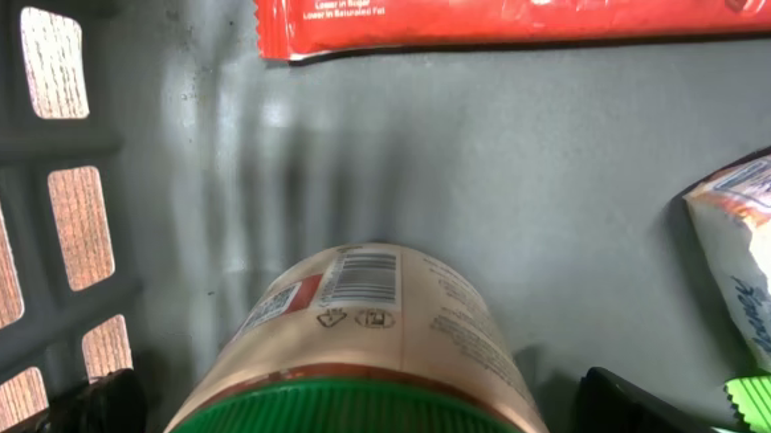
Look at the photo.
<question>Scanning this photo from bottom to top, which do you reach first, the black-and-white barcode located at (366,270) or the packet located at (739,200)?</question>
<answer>the black-and-white barcode</answer>
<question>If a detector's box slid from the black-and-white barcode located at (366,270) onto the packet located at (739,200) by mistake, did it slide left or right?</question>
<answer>right</answer>
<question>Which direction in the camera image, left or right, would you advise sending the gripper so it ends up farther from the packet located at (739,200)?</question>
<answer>left</answer>
